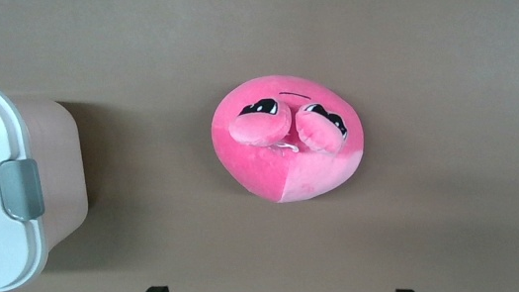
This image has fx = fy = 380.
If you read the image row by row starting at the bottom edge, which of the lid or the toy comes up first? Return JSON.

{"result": "the lid"}

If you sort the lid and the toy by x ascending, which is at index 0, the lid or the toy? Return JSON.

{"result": "the lid"}

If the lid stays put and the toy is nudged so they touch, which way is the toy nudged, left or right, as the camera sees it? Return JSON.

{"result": "left"}

